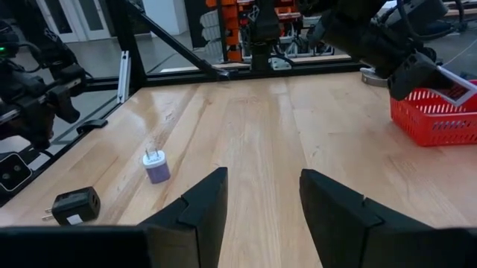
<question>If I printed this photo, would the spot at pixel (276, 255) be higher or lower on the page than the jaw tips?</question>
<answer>lower</answer>
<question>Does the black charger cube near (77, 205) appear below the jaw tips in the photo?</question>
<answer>yes</answer>
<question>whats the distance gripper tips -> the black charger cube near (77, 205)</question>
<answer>~26.5 centimetres</answer>
